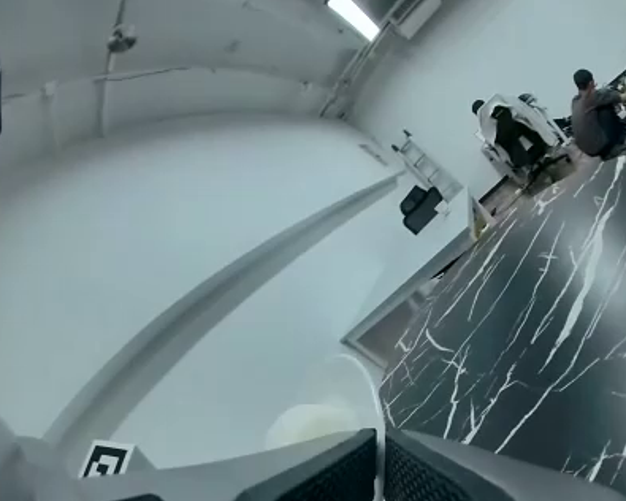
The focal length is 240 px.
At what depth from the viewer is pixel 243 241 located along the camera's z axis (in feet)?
4.769

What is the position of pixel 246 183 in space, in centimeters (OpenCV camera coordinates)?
(-50.5, -50.9, 189.1)

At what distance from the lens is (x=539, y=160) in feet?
6.373

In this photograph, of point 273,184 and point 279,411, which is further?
point 273,184

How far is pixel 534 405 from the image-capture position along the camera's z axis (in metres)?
0.146

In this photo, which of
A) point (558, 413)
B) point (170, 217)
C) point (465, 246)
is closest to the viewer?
point (558, 413)

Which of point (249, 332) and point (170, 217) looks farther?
point (170, 217)

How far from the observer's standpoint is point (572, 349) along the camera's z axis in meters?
0.148

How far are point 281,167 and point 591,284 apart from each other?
7.662ft

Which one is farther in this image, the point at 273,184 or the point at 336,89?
the point at 336,89

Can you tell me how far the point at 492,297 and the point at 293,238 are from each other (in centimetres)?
159.3

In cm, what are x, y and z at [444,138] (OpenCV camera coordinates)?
(209.0, -202.1, 365.2)

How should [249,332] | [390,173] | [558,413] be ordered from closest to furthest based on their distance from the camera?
[558,413]
[249,332]
[390,173]

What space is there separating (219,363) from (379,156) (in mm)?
3912

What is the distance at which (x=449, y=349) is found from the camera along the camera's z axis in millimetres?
384

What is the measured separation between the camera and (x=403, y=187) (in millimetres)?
3851

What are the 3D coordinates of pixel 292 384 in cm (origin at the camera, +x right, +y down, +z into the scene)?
(-13.1, 65.5, 110.1)

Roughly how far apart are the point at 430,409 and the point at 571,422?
238 millimetres

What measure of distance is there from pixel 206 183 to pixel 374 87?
150.51 inches

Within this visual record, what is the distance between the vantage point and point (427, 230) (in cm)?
153.8

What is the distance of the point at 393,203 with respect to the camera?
3.243m

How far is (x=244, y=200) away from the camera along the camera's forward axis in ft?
5.696

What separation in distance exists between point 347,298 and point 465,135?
363.5 centimetres
